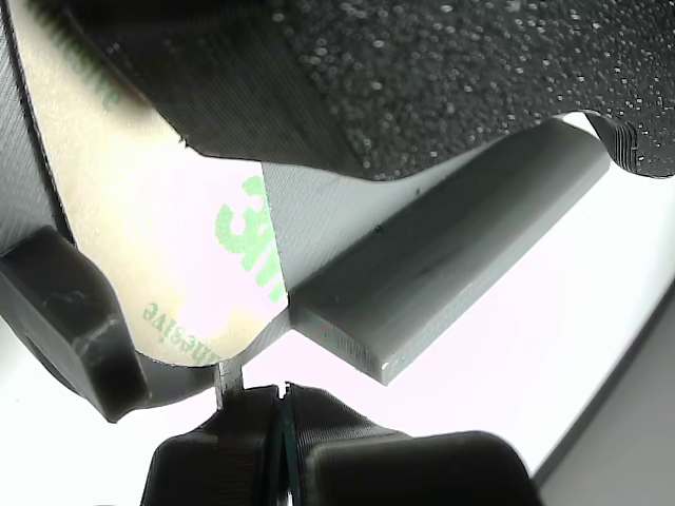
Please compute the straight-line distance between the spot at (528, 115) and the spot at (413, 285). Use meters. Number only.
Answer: 0.059
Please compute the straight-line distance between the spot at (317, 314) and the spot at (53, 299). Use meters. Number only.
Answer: 0.059
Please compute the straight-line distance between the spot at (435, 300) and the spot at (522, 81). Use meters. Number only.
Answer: 0.063
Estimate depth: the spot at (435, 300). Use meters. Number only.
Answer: 0.124
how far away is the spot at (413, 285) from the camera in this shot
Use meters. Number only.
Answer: 0.126
